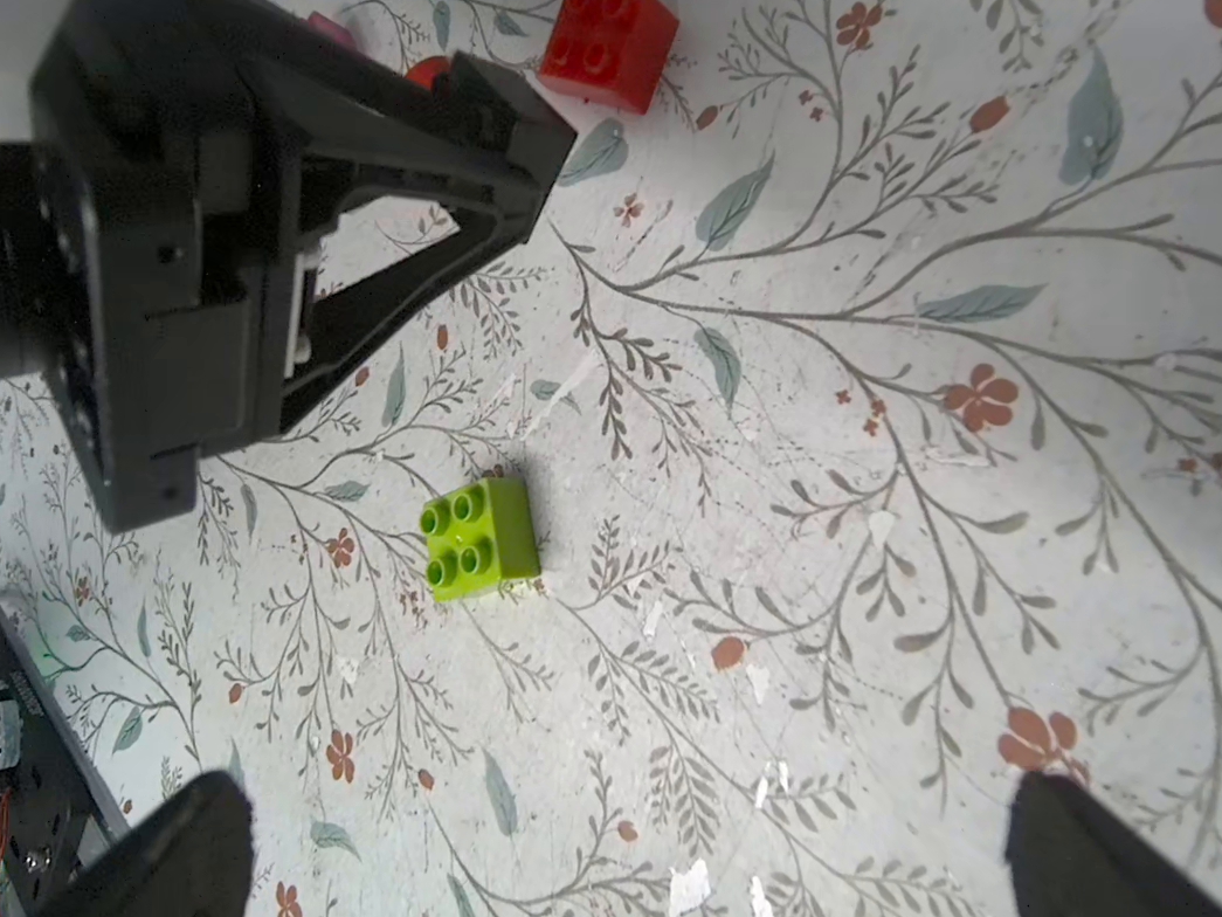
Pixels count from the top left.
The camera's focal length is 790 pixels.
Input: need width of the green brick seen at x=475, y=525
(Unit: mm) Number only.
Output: 36
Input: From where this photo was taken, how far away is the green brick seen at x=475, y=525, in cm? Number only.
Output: 25.9
